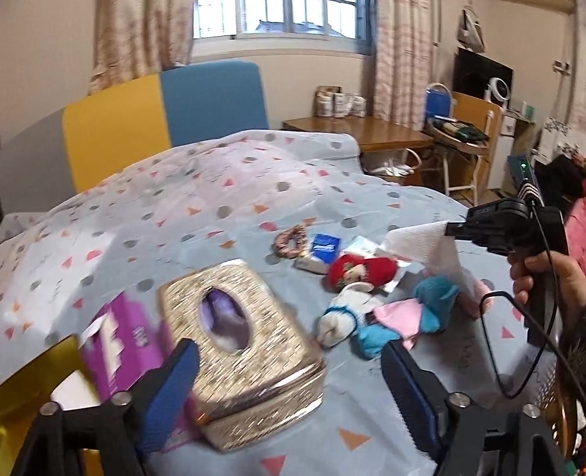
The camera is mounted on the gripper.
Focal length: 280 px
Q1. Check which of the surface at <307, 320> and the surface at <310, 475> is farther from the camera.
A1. the surface at <307, 320>

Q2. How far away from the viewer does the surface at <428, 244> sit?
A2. 37.0 cm

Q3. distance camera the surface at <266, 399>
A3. 18.8 cm

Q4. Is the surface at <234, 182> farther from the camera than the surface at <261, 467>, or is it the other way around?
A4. the surface at <234, 182>

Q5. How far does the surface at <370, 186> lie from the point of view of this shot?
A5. 71.5 cm

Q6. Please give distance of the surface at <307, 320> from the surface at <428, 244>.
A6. 20.7 cm

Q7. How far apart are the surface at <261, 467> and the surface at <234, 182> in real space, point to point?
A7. 57.8 cm

